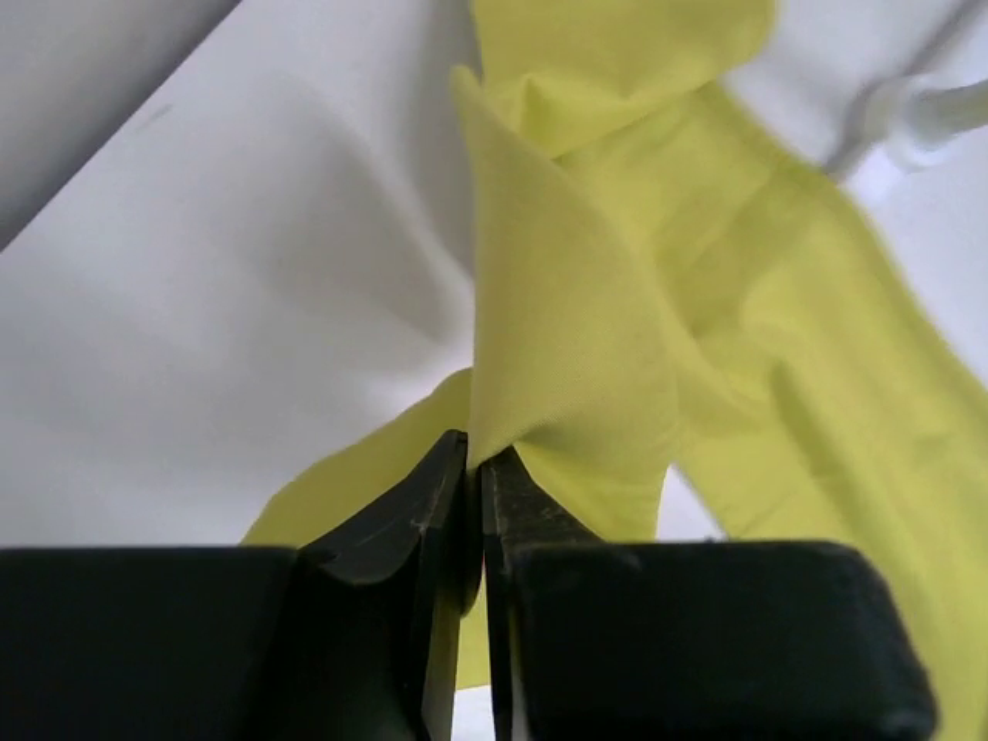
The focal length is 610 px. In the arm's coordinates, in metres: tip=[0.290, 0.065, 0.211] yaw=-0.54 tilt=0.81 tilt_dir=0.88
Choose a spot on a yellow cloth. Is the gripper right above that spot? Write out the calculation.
Yellow cloth: at (690, 304)
Where the gripper would land: (435, 376)
Error right in the image ≈ 0.148 m
Error up in the image ≈ 0.041 m
Image right, in the arm's axes = (cos(yaw), sin(yaw)) = (cos(-0.54), sin(-0.54)) = (0.858, -0.514)
Image up, in the arm's axes = (-sin(yaw), cos(yaw)) = (0.514, 0.858)
Move = error right × image right + error up × image up = 0.148 × (0.858, -0.514) + 0.041 × (0.514, 0.858) = (0.148, -0.041) m
New position = tip + move = (0.290, 0.065) + (0.148, -0.041) = (0.438, 0.024) m
Distance to move = √(0.148² + (-0.041)²) = 0.154 m
Lined up (within 0.02 m)? 0.154 ≥ 0.02, so no
